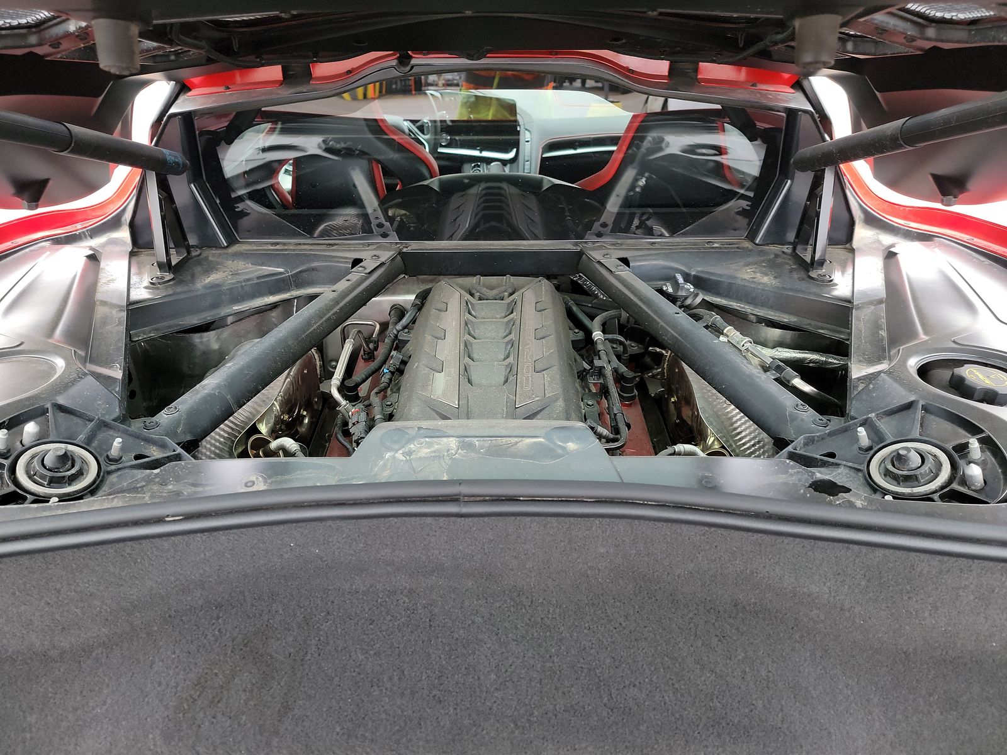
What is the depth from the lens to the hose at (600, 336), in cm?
122.7
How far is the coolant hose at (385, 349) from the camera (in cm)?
126.4
